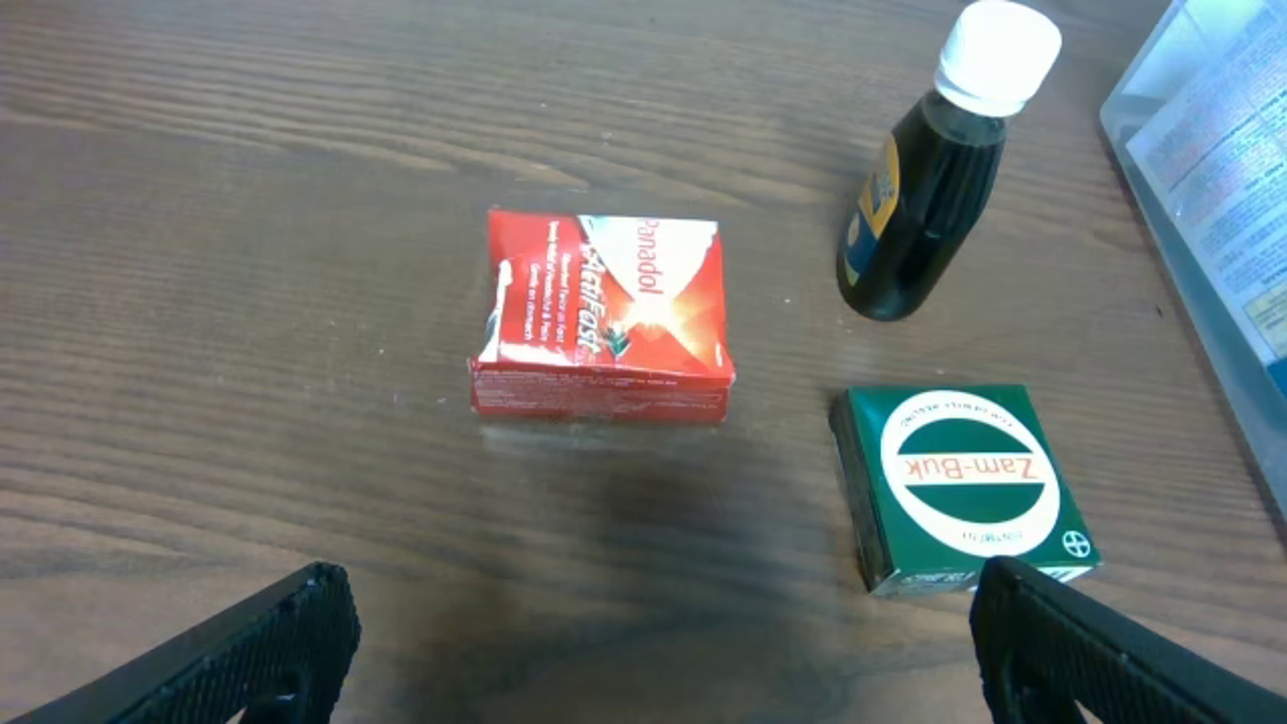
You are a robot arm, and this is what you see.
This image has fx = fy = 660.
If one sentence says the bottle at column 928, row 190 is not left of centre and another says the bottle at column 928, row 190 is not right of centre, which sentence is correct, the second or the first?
The first.
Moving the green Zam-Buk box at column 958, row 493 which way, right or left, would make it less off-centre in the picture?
Left.
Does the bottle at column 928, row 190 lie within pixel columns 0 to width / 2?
No.
